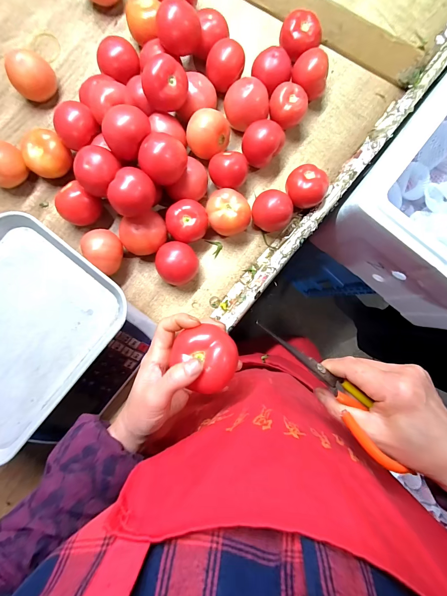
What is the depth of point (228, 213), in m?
0.426
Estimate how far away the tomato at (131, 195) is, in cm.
39.9
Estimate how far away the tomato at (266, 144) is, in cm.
45.8
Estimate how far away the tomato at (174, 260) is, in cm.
45.3
